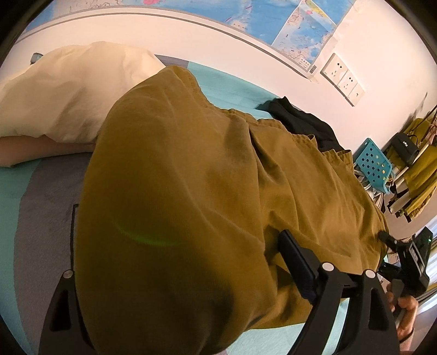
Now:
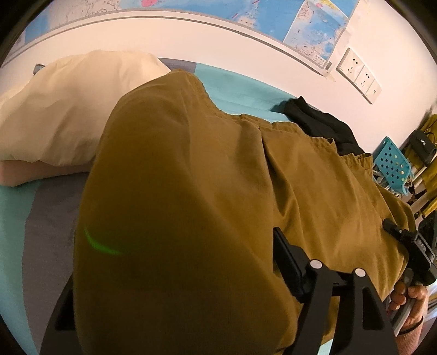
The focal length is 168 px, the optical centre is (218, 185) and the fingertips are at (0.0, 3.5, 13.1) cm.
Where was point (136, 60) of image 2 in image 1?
[137, 53]
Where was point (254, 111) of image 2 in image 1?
[241, 108]
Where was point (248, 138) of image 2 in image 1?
[239, 128]
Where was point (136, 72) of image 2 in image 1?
[138, 65]
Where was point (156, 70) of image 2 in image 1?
[155, 65]
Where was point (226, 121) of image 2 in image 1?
[216, 113]
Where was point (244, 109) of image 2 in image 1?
[233, 106]
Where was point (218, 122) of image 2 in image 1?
[209, 112]
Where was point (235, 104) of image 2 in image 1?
[224, 101]
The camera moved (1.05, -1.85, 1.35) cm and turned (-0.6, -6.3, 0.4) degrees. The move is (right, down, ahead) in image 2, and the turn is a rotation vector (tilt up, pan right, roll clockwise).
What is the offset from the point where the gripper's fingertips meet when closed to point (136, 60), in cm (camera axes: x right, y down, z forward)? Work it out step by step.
Match in image 1: (137, 53)
Lens distortion: too large to triangulate
Depth by eye ~ 13.9 cm
Right of the camera ~ -9.8 cm
Down from the camera ~ -15.0 cm
Offset = (right, down, depth) - fingertips = (-9.8, -15.0, 13.9) - (0.0, 3.5, 13.1) = (-9.8, -18.5, 0.8) cm
Is that point where the fingertips would close? no
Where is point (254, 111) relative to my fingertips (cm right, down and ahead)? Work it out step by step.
Match in image 1: (241, 108)
Lens distortion: small
Corrected for the turn = (241, 108) rotated by (0.6, 6.3, -0.4) degrees = (260, 104)
Parallax in y = 104 - 111 = -7 px, too small to triangulate
Depth by eye ~ 28.7 cm
Right of the camera ~ 6.7 cm
Down from the camera ~ -14.0 cm
Offset = (right, down, depth) - fingertips = (6.7, -14.0, 28.7) - (0.0, 3.5, 13.1) = (6.7, -17.5, 15.6) cm
Is that point where the fingertips would close? no
